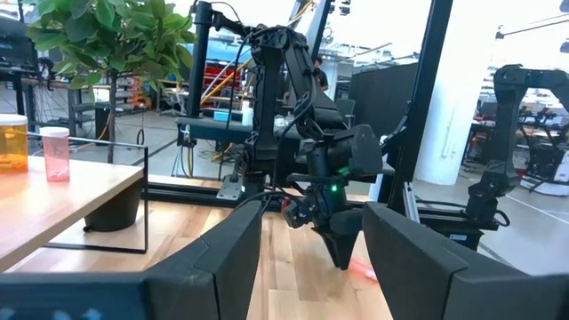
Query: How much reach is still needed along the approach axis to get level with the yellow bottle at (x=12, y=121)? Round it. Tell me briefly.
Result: The yellow bottle at (x=12, y=121) is 0.24 m ahead.
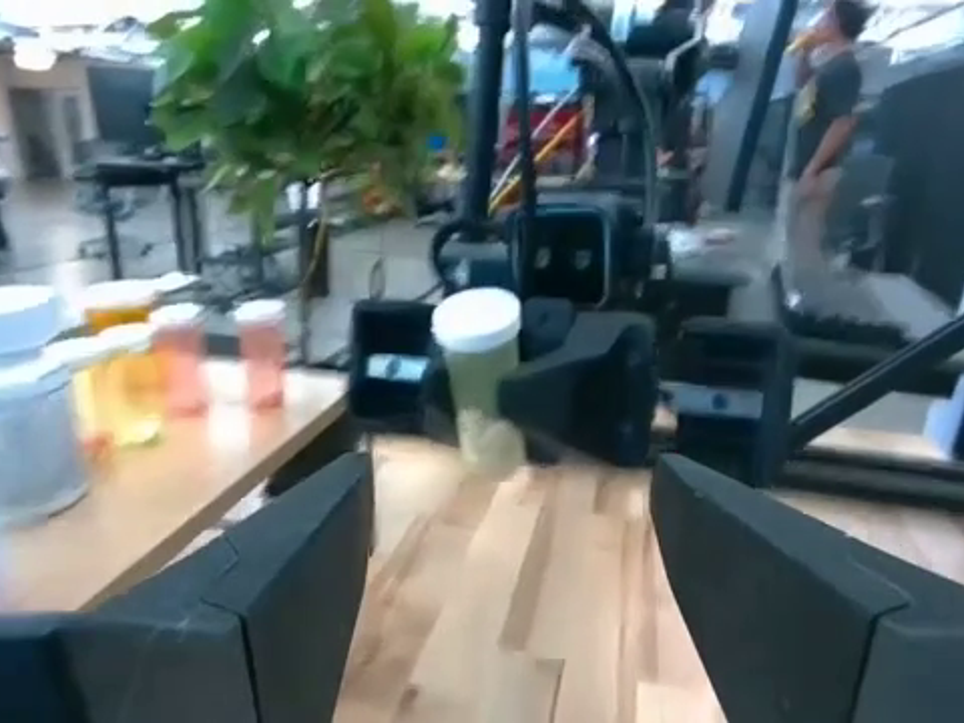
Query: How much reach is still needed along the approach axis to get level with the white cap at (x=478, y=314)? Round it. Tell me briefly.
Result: The white cap at (x=478, y=314) is 0.10 m ahead.
